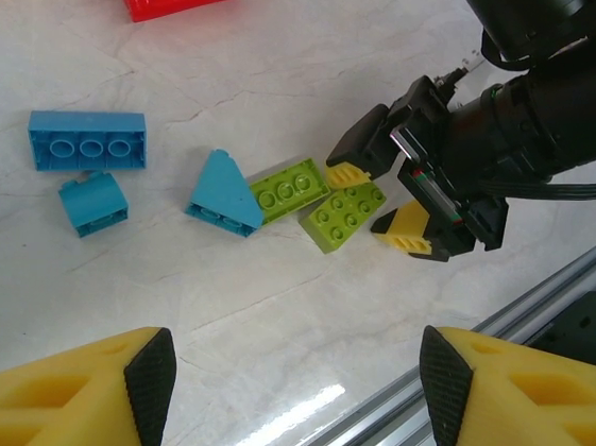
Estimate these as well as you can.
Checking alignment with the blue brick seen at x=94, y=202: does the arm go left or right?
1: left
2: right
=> 1: left
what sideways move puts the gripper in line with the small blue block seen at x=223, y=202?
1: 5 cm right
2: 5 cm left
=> 2: 5 cm left
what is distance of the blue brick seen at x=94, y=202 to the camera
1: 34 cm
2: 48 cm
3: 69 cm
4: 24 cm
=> 4: 24 cm
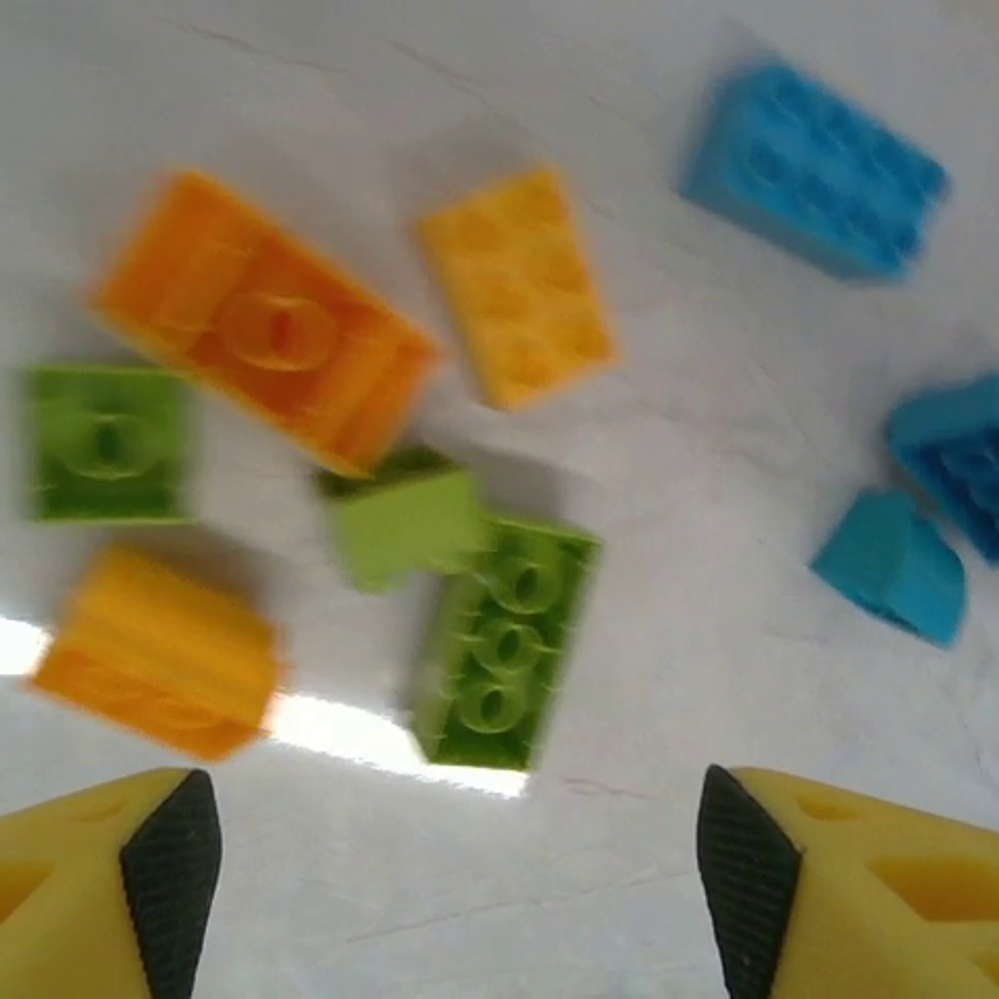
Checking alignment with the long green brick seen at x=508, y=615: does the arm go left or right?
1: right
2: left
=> 1: right
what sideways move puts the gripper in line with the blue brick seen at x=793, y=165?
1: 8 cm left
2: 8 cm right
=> 2: 8 cm right
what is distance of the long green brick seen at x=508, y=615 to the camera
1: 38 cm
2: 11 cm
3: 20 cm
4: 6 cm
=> 3: 20 cm
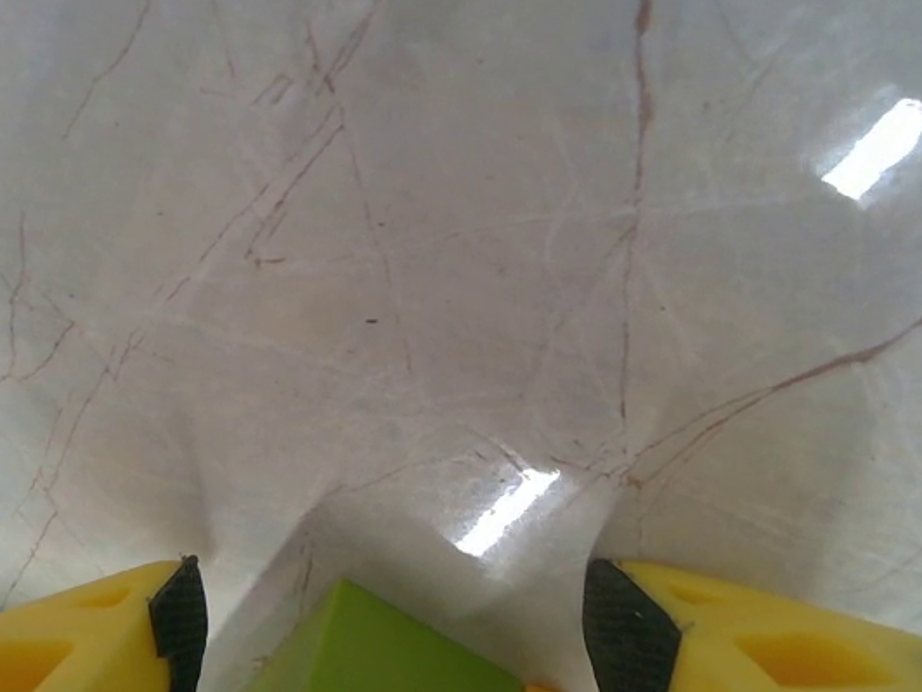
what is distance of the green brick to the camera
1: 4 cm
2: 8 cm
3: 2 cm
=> 2: 8 cm
